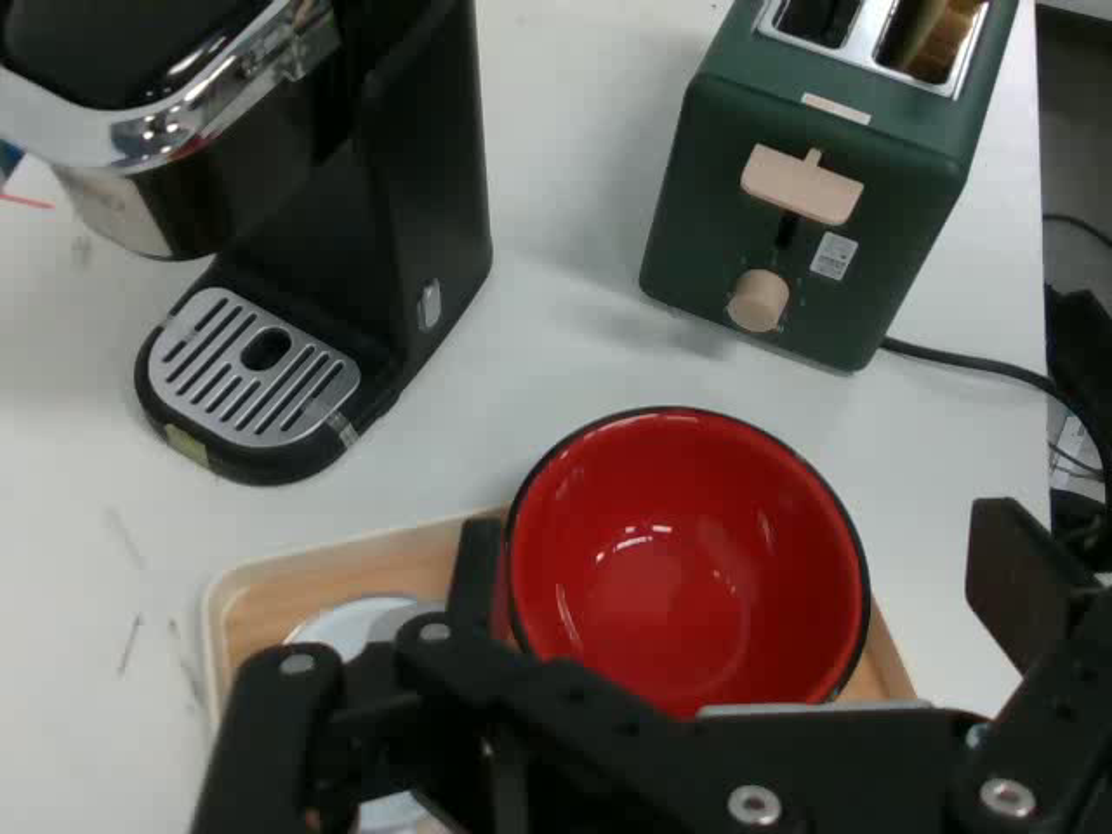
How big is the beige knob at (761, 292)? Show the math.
Actual span: about 3.1 cm
Opposite edges: (747, 328), (770, 272)
Span in the image = sqrt((770 - 747)^2 + (328 - 272)^2) = 61 px
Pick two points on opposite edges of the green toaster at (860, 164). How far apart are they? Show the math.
Actual span: about 12.3 cm
Opposite edges: (682, 112), (957, 193)
Span in the image = sqrt((957 - 682)^2 + (193 - 112)^2) = 287 px
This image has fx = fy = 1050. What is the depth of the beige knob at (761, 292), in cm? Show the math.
Depth = focal length * actual span / span in the image = 1050 * 3.1 / 61 = 53.4 cm
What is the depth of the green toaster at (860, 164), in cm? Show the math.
Depth = focal length * actual span / span in the image = 1050 * 12.3 / 287 = 45.0 cm
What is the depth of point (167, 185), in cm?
34.1
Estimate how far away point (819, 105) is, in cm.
45.1
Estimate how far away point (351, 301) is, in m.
0.514
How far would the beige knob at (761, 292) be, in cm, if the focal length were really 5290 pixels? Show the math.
Depth = focal length * actual span / span in the image = 5290 * 3.1 / 61 = 268.8 cm
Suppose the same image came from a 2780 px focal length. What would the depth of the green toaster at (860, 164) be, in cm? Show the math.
Depth = focal length * actual span / span in the image = 2780 * 12.3 / 287 = 119.1 cm
